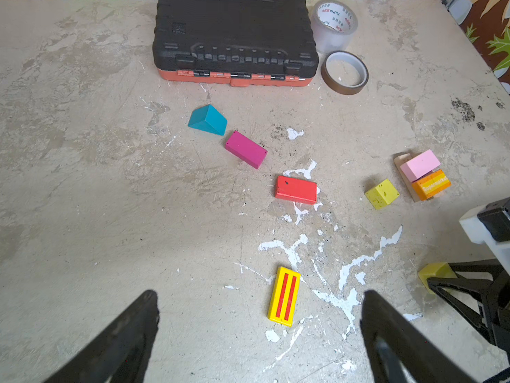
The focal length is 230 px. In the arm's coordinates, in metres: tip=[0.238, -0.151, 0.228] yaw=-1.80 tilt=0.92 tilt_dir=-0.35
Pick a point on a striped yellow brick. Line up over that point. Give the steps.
Striped yellow brick: pixel (284, 296)
Where the gripper would land: (229, 297)
Error right in the picture ≈ 0.067 m
Error up in the picture ≈ 0.000 m
Picture right, in the arm's axes = (cos(yaw), sin(yaw)) = (cos(-1.80), sin(-1.80)) = (-0.227, -0.974)
Picture up, in the arm's axes = (-sin(yaw), cos(yaw)) = (0.974, -0.227)
Move = error right × picture right + error up × picture up = 0.067 × (-0.227, -0.974) + 0.000 × (0.974, -0.227) = (-0.015, -0.065) m
Goal = tip + move = (0.238, -0.151) + (-0.015, -0.065) = (0.223, -0.216) m
Length of the move = √((-0.015)² + (-0.065)²) = 0.067 m
Lined up to begin with (within 0.02 m)? 0.067 ≥ 0.02, so no
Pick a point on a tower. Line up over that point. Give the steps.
Tower: pixel (419, 164)
Where the gripper would land: (229, 297)
Error right in the picture ≈ 0.294 m
Error up in the picture ≈ 0.178 m
Picture right, in the arm's axes = (cos(yaw), sin(yaw)) = (cos(-1.80), sin(-1.80)) = (-0.227, -0.974)
Picture up, in the arm's axes = (-sin(yaw), cos(yaw)) = (0.974, -0.227)
Move = error right × picture right + error up × picture up = 0.294 × (-0.227, -0.974) + 0.178 × (0.974, -0.227) = (0.107, -0.327) m
Goal = tip + move = (0.238, -0.151) + (0.107, -0.327) = (0.345, -0.478) m
Length of the move = √(0.107² + (-0.327)²) = 0.344 m
Lined up to begin with (within 0.02 m)? 0.344 ≥ 0.02, so no
